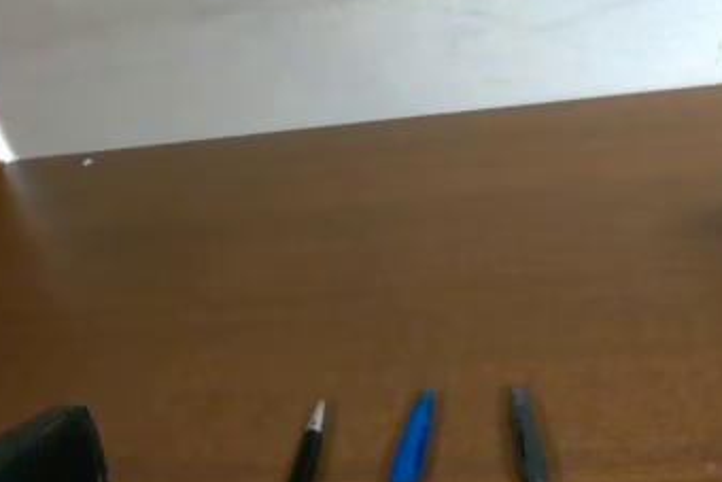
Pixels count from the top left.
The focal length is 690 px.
**If the robot picked up the grey pen seen at (531, 459), would it need to carry it left or right to reach the black pen seen at (304, 466)?**
Left.

**Would the blue pen seen at (408, 466) be too far away for the gripper fingertips to reach if they can move at most 10 cm in a straight line?**
Yes.

